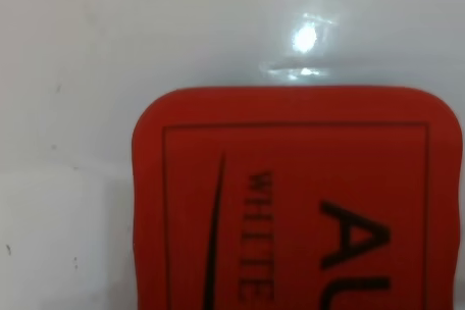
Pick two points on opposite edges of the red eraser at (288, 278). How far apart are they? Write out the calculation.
True span ~ 5.2 cm
Edges: (137, 278), (453, 278)
Span in pixels = 453 - 137 = 316 px
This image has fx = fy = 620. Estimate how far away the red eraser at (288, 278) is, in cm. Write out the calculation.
Depth = focal length * true span / span in pixels = 620 * 5.2 / 316 = 10.2 cm
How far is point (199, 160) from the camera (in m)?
0.100
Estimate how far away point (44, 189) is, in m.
0.126
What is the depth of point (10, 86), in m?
0.122
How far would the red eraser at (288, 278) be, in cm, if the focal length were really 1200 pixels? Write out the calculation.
Depth = focal length * true span / span in pixels = 1200 * 5.2 / 316 = 19.7 cm
